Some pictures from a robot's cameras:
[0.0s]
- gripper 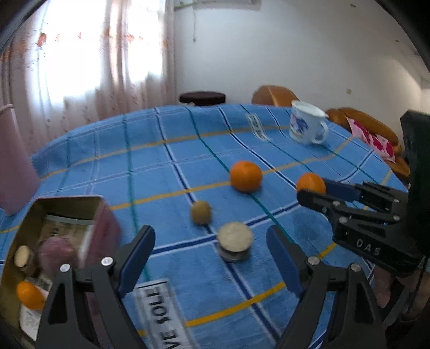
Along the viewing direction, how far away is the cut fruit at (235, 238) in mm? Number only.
140
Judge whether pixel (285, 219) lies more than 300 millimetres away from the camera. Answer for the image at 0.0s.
nope
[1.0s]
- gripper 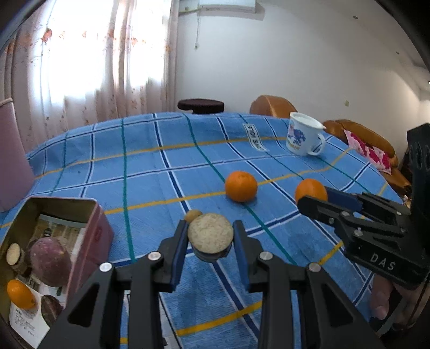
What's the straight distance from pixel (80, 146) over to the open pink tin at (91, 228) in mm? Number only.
274
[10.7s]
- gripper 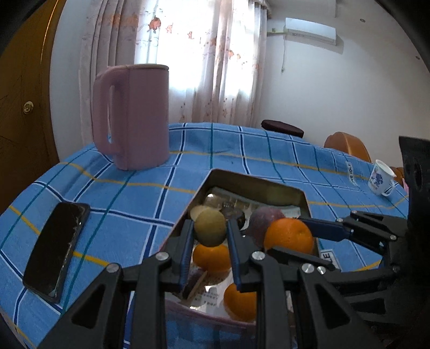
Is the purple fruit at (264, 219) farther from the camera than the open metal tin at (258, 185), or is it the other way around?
open metal tin
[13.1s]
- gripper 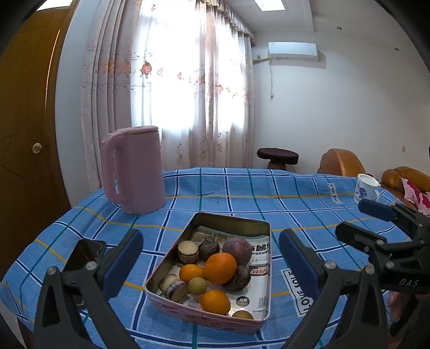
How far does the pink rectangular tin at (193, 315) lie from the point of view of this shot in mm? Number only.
140
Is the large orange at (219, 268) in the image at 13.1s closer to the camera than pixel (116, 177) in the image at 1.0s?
yep
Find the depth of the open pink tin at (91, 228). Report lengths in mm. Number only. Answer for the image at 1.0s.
119
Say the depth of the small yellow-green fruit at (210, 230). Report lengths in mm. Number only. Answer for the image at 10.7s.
107
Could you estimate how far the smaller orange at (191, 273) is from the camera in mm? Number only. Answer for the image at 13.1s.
200
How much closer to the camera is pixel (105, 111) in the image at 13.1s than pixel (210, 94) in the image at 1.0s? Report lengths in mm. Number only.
1511
